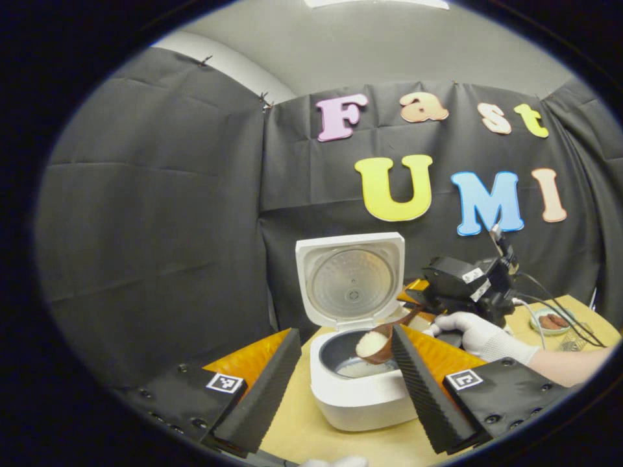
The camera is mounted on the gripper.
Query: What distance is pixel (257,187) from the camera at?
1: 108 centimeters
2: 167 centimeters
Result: 1: 108 centimeters
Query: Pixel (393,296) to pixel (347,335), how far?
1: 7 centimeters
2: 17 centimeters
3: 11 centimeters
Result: 2: 17 centimeters
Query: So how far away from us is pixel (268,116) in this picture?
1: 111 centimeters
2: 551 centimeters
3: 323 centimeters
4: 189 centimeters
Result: 1: 111 centimeters
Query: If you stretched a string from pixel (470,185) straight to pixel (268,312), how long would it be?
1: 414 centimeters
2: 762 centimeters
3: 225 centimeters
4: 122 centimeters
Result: 4: 122 centimeters
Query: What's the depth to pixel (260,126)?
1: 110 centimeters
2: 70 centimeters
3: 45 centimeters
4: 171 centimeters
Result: 1: 110 centimeters
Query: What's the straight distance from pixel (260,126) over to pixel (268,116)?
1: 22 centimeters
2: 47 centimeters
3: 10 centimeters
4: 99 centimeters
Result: 3: 10 centimeters
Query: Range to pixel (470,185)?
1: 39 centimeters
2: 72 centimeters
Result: 2: 72 centimeters
